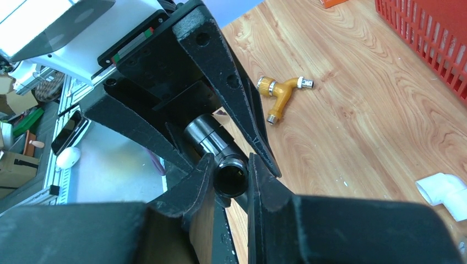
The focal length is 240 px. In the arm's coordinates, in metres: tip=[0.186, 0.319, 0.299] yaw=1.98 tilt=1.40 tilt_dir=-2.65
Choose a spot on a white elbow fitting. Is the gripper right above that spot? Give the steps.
White elbow fitting: pixel (441, 187)
Going straight down, the gripper lands at: (221, 159)
Offset right in the picture: about 0.178 m
Offset up in the picture: about 0.023 m (measured parallel to the ground, though from here the point appears below the landing spot)
Picture right, in the arm's axes = (cos(yaw), sin(yaw)) = (cos(1.98), sin(1.98)) = (-0.398, 0.917)
Picture up, in the arm's axes = (-sin(yaw), cos(yaw)) = (-0.917, -0.398)
Move = offset right * picture right + offset up * picture up = 0.178 * (-0.398, 0.917) + 0.023 * (-0.917, -0.398) = (-0.092, 0.154) m
Target = tip + move = (0.186, 0.319) + (-0.092, 0.154) = (0.094, 0.473) m
Length of the move = sqrt((-0.092)^2 + 0.154^2) = 0.179 m
Lined up (within 0.02 m)? 0.179 >= 0.02, so no
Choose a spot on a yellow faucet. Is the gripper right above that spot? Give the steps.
Yellow faucet: pixel (270, 88)
Going straight down, the gripper lands at: (221, 159)
Offset right in the picture: about -0.024 m (measured parallel to the ground, though from here the point appears right of the landing spot)
Offset up in the picture: about 0.247 m
Picture right, in the arm's axes = (cos(yaw), sin(yaw)) = (cos(1.98), sin(1.98)) = (-0.398, 0.917)
Picture up, in the arm's axes = (-sin(yaw), cos(yaw)) = (-0.917, -0.398)
Move = offset right * picture right + offset up * picture up = -0.024 * (-0.398, 0.917) + 0.247 * (-0.917, -0.398) = (-0.217, -0.120) m
Target = tip + move = (0.186, 0.319) + (-0.217, -0.120) = (-0.031, 0.199) m
Length of the move = sqrt((-0.217)^2 + (-0.120)^2) = 0.248 m
Lined up (within 0.02 m)? 0.248 >= 0.02, so no
